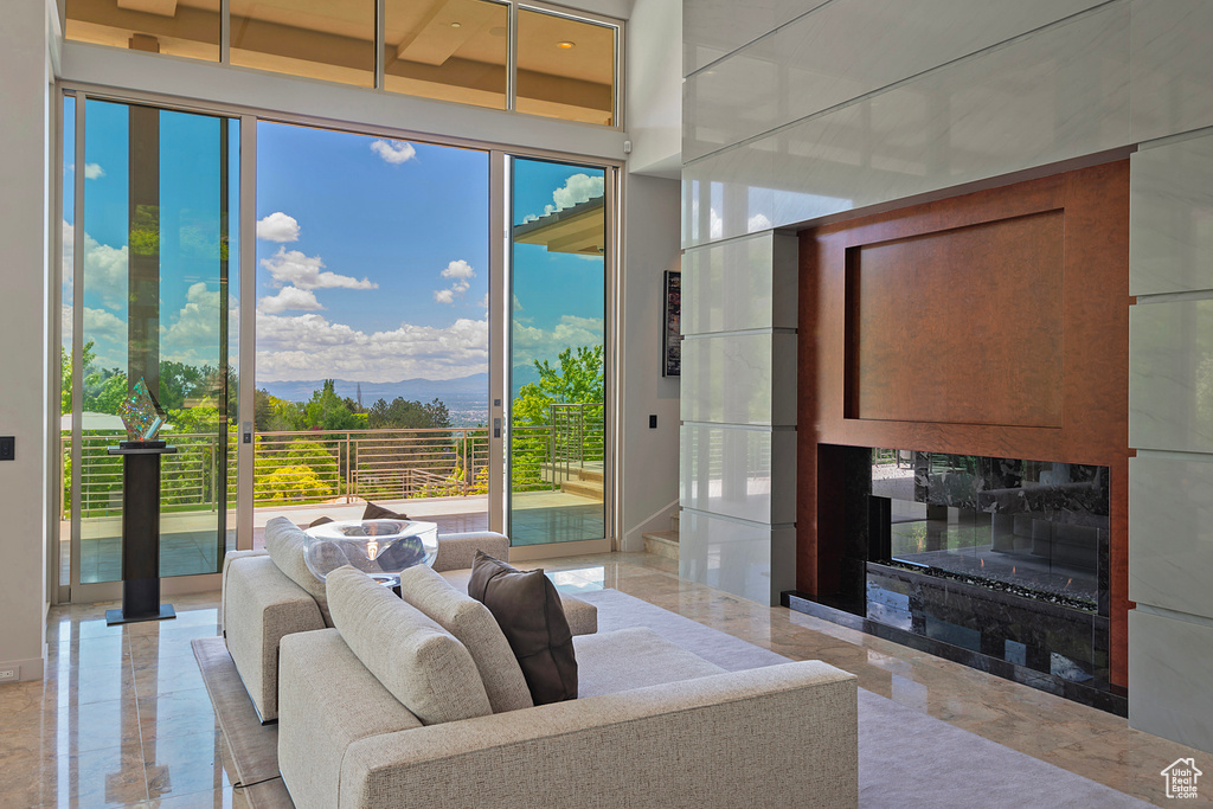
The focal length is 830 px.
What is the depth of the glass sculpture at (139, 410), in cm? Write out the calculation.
Edge pixels: (128, 392), (156, 438)
True size ≈ 29.4 cm
Size in the image = √((156 − 128)² + (438 − 392)²) = 54 px
Distance from the camera = focal length × true size / size in the image = 830 × 29.4 / 54 = 451.9 cm
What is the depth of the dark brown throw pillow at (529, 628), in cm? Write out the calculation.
Edge pixels: (481, 550), (570, 699)
True size ≈ 43.5 cm
Size in the image = √((570 − 481)² + (699 − 550)²) = 174 px
Distance from the camera = focal length × true size / size in the image = 830 × 43.5 / 174 = 207.5 cm
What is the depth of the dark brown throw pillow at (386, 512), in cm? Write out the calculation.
Edge pixels: (362, 515), (407, 516)
True size ≈ 21.4 cm
Size in the image = √((407 − 362)² + (516 − 515)²) = 45 px
Distance from the camera = focal length × true size / size in the image = 830 × 21.4 / 45 = 394.7 cm
